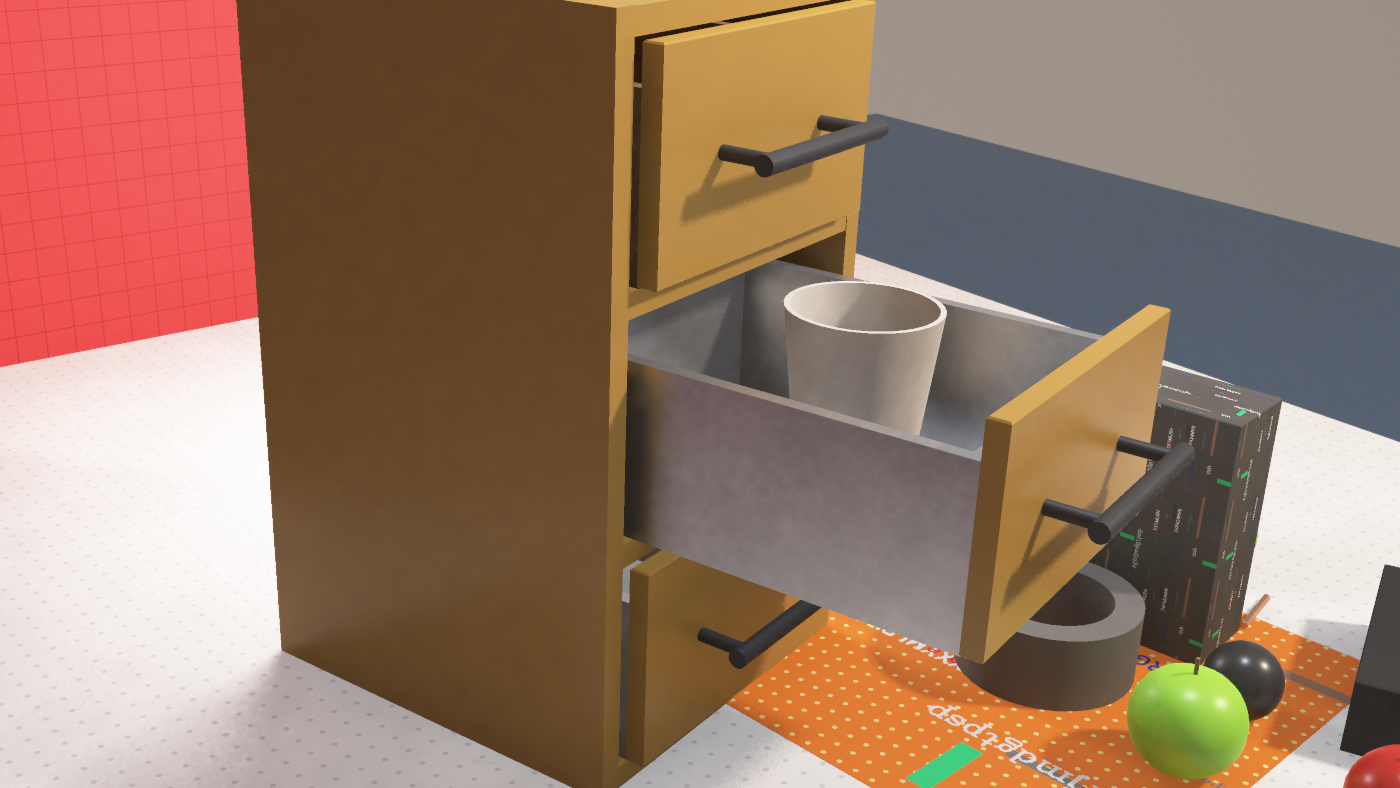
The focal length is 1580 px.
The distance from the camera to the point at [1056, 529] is 74.6 centimeters.
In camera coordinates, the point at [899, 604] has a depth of 72.5 centimeters.
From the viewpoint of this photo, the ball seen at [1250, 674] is 91.8 centimeters away.
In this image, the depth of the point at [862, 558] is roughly 73.0 centimeters.
